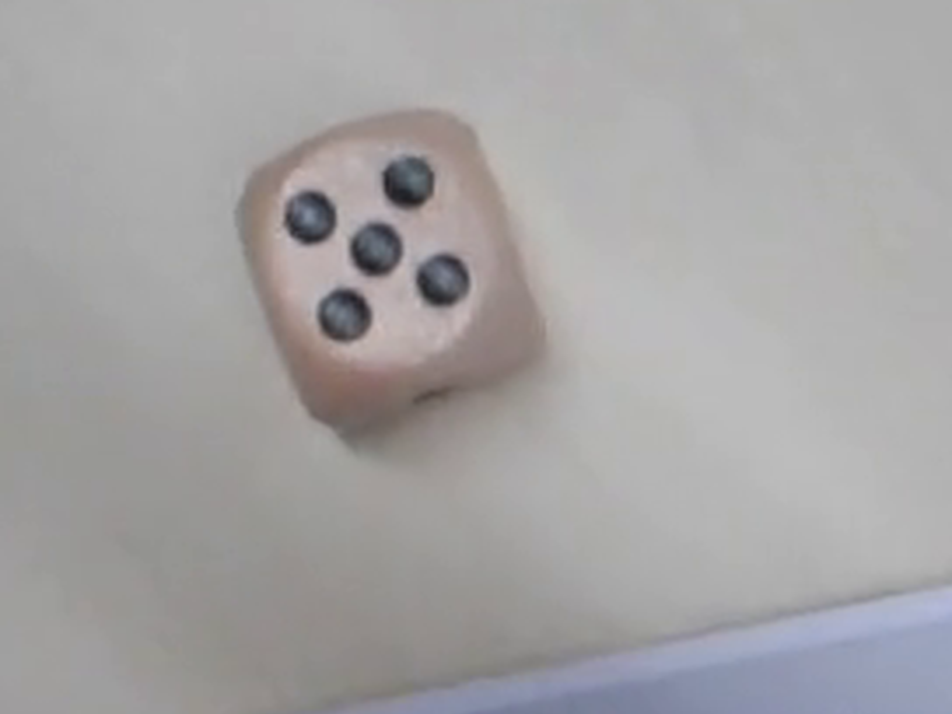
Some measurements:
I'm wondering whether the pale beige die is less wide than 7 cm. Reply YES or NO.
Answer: YES.
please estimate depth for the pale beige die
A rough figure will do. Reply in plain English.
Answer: 19 cm or so.
